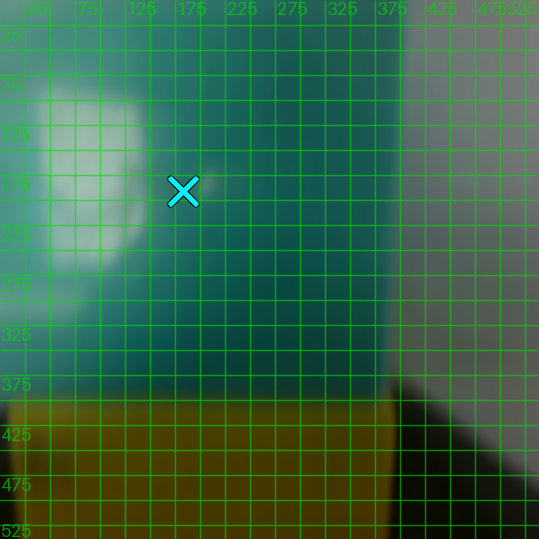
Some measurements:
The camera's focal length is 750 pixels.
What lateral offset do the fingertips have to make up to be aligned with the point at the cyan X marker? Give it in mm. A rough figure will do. 3 millimeters left
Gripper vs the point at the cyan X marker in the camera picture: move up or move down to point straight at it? up
